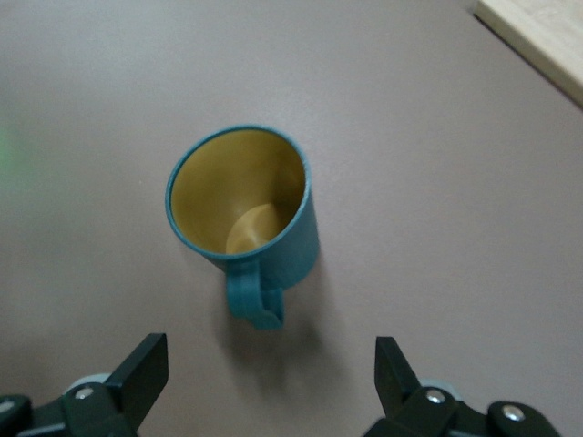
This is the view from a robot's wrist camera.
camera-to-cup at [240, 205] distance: 27.5 cm.
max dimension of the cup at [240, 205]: 11.4 cm.
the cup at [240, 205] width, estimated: 6.5 cm.
